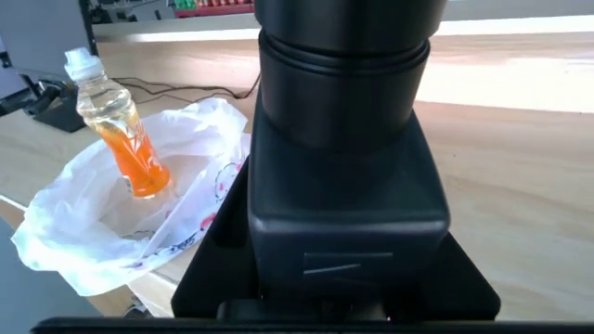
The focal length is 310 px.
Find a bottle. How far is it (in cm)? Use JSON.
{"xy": [106, 107], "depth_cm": 37.3}
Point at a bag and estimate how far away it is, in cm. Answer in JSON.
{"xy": [85, 237], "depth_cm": 35.9}
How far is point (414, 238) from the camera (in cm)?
6.1
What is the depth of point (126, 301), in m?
1.255
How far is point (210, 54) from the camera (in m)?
0.722
